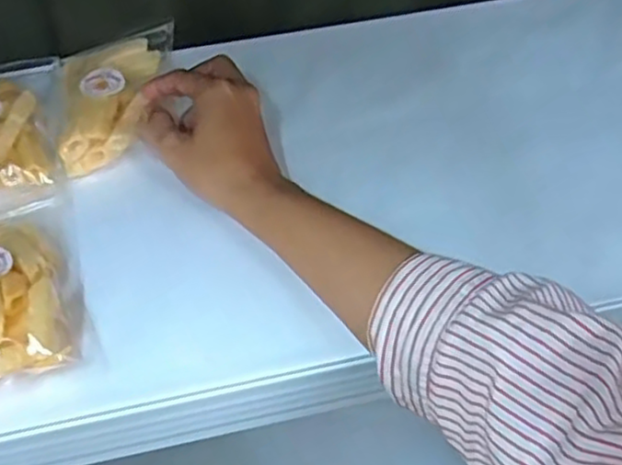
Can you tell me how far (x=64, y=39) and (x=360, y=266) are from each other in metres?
0.307

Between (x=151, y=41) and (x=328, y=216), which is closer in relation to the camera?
(x=328, y=216)

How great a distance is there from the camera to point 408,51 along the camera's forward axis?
53.9 cm

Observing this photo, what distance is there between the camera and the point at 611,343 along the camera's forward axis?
0.278m

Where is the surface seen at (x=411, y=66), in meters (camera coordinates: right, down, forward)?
(0.076, -0.126, 0.530)

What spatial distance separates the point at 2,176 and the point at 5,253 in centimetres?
7.1

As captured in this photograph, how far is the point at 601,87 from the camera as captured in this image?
0.495 metres

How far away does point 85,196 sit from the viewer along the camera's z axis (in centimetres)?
43.4

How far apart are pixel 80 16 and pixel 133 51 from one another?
48 millimetres

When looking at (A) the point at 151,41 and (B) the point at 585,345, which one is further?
(A) the point at 151,41

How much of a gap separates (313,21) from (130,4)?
141 millimetres

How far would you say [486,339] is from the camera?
0.291 meters

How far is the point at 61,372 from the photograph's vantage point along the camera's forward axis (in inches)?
13.87

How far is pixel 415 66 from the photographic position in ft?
1.741

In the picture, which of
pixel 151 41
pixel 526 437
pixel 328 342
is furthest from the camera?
pixel 151 41

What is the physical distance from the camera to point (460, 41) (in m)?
0.537

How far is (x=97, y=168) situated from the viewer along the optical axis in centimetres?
44.2

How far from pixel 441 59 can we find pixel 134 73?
0.230 metres

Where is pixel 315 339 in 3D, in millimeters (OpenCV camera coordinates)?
(2, 58, 365)

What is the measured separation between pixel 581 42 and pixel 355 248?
0.913ft

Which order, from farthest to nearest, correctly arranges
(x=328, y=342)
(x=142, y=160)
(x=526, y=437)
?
(x=142, y=160) → (x=328, y=342) → (x=526, y=437)

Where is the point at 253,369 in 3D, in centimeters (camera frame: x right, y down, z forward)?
(-3.1, 7.5, 36.8)
